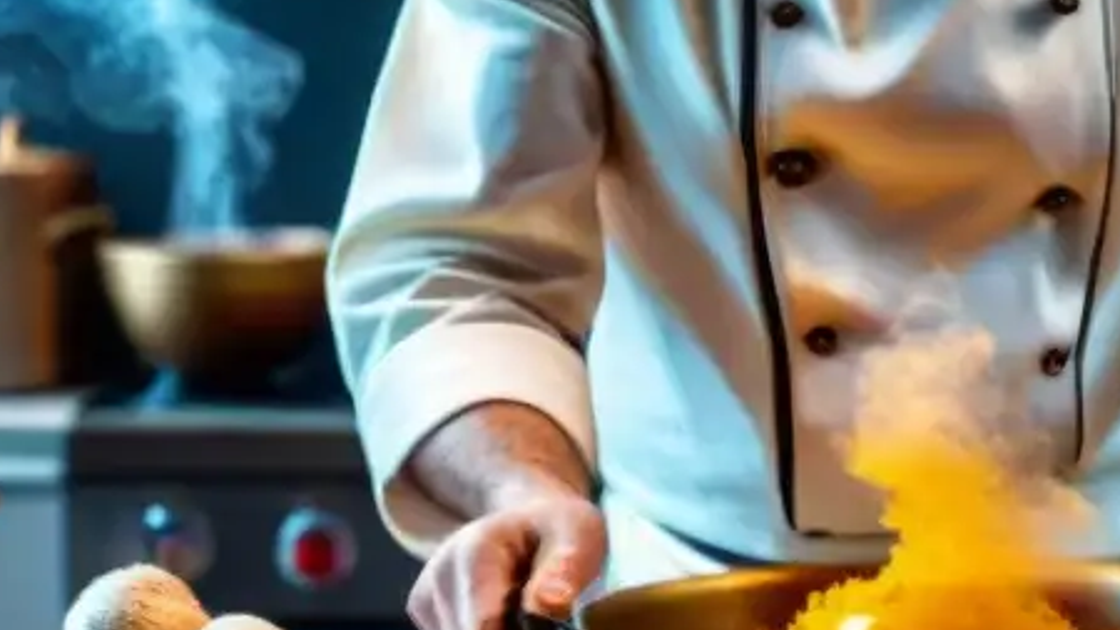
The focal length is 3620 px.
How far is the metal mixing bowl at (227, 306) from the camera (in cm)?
335.4
